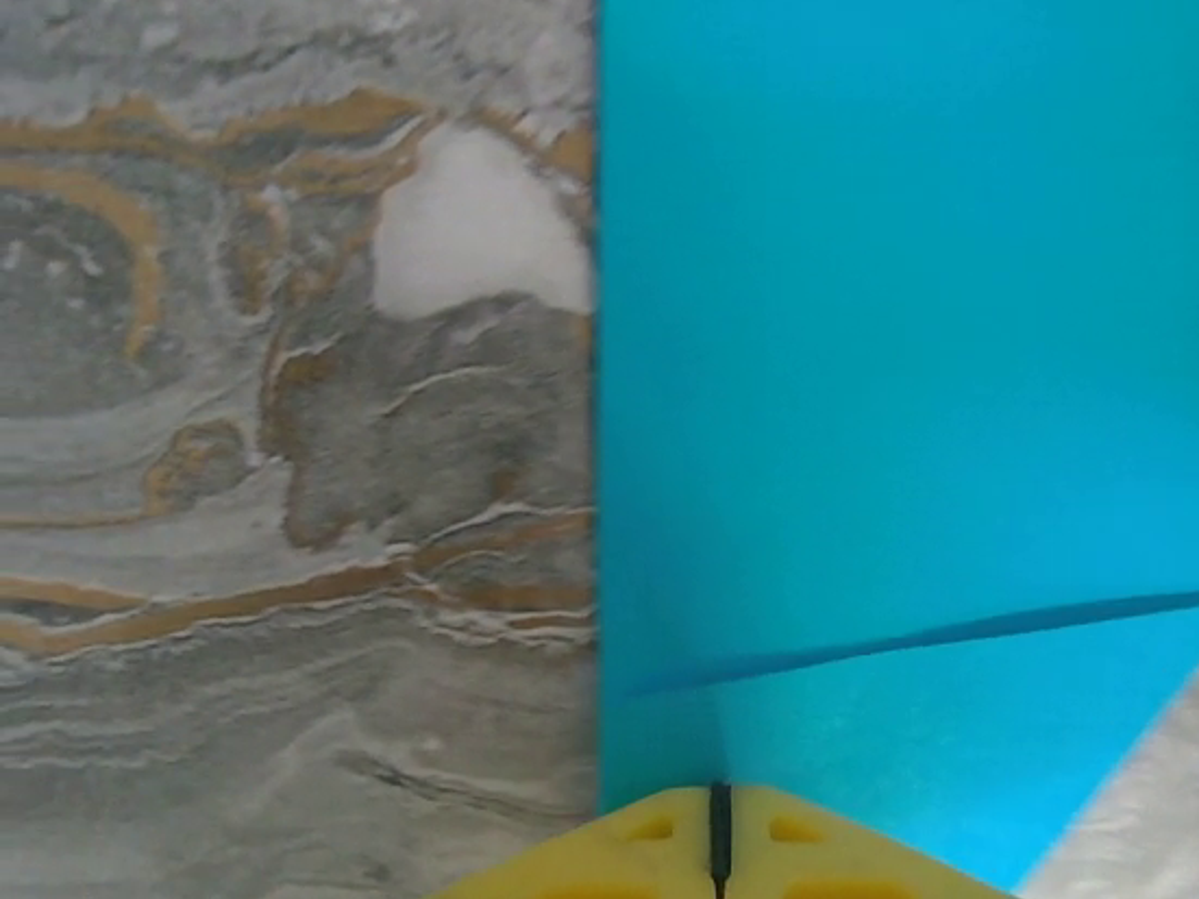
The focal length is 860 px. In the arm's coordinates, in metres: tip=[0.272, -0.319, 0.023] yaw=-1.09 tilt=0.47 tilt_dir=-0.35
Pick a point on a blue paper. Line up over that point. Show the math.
Blue paper: pixel (949, 255)
Where the gripper would land: (696, 808)
Offset right in the image ≈ 0.031 m
Offset up in the image ≈ 0.063 m
Image right, in the arm's axes = (cos(yaw), sin(yaw)) = (cos(-1.09), sin(-1.09)) = (0.462, -0.887)
Image up, in the arm's axes = (-sin(yaw), cos(yaw)) = (0.887, 0.462)
Move = offset right * image right + offset up * image up = 0.031 * (0.462, -0.887) + 0.063 * (0.887, 0.462) = (0.070, 0.002) m
Target = tip + move = (0.272, -0.319) + (0.070, 0.002) = (0.342, -0.317) m
Length of the move = sqrt(0.070^2 + 0.002^2) = 0.070 m
Lined up already (within 0.02 m)? 0.070 >= 0.02, so no
